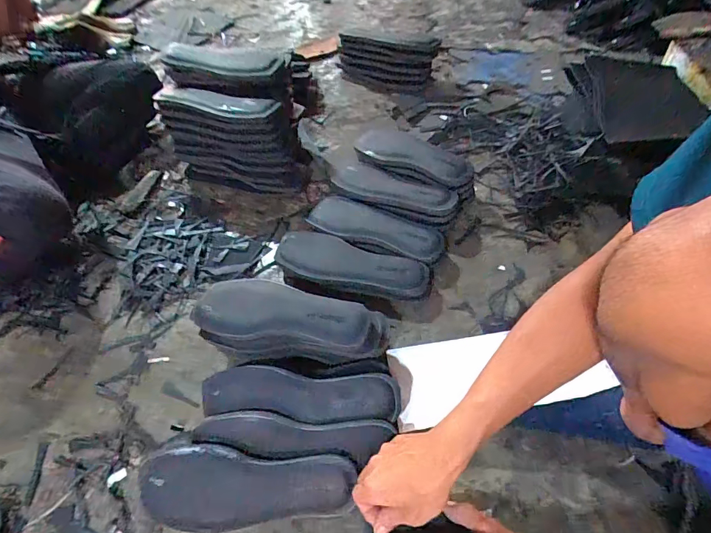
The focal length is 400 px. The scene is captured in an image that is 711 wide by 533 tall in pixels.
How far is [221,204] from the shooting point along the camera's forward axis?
82.8 centimetres

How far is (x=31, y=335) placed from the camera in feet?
2.10

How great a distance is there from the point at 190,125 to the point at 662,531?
92.1 centimetres

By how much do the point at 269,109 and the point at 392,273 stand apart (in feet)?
1.21

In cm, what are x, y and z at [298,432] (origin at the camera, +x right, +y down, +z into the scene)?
(-6.7, 19.5, 47.4)

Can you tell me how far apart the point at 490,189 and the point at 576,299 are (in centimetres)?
44.2

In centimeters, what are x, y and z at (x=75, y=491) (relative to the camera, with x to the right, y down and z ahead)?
(-35.2, 28.3, 50.7)

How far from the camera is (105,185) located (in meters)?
0.85

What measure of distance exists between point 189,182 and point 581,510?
2.850ft

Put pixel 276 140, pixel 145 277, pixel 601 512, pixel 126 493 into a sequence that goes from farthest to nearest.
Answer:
pixel 276 140
pixel 145 277
pixel 126 493
pixel 601 512

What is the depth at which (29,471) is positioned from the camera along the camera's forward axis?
524 millimetres

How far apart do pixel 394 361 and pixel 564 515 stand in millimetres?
257

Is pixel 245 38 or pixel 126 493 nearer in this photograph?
pixel 126 493

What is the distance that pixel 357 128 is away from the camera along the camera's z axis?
0.90 metres

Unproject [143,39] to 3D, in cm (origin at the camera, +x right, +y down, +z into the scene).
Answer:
(-70.7, -75.5, 134.3)

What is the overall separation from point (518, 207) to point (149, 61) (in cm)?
126.3

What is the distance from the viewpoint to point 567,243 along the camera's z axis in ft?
2.17

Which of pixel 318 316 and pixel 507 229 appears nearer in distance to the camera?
pixel 318 316

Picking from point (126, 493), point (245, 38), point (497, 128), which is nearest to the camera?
point (126, 493)

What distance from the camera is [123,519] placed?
1.589 feet

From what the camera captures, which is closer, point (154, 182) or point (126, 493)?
point (126, 493)

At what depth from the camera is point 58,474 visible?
519 millimetres

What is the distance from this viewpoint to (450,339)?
576 mm
